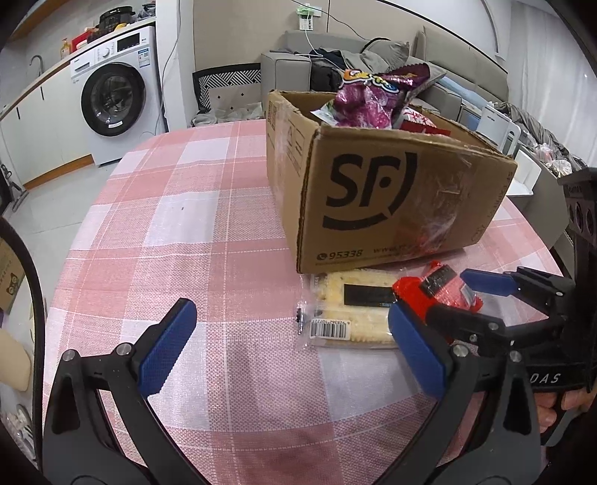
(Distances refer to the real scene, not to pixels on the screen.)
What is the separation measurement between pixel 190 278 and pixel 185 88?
1.837m

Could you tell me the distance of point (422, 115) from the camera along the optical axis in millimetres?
208

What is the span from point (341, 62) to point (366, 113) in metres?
1.725

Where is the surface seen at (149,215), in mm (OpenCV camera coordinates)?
(-194, -24, 265)

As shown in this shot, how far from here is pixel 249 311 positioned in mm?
189

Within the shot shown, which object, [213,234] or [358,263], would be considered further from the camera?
[213,234]

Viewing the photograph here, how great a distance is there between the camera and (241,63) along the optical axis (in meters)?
1.696

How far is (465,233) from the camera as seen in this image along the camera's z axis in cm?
20.1

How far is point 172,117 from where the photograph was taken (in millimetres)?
1416

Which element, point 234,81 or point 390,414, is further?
point 234,81

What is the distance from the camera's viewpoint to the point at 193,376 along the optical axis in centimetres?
14.3

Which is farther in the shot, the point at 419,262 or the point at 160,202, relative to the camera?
the point at 160,202

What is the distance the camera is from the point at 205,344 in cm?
16.4

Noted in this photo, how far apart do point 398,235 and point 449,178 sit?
0.208 ft

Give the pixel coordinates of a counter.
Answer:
(41, 80)

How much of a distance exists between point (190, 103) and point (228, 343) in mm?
2052

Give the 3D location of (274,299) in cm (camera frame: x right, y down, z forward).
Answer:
(-1.7, 6.0, 19.9)

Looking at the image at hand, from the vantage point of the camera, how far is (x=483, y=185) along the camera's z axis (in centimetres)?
15.7
